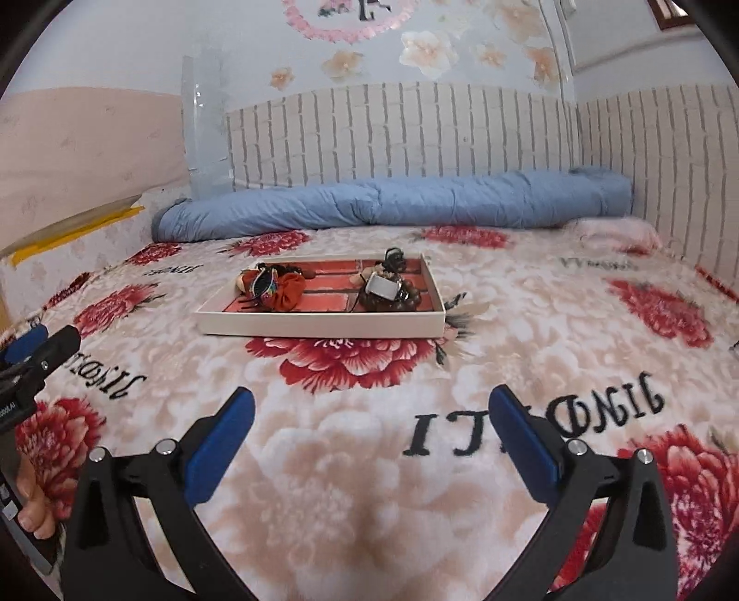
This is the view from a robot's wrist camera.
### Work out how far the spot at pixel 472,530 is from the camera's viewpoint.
Somewhere near 12.5 cm.

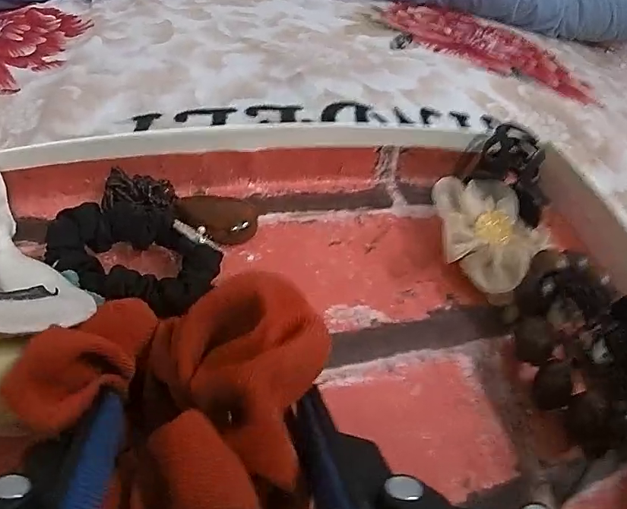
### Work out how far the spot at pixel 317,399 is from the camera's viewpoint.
Somewhere near 10.8 cm.

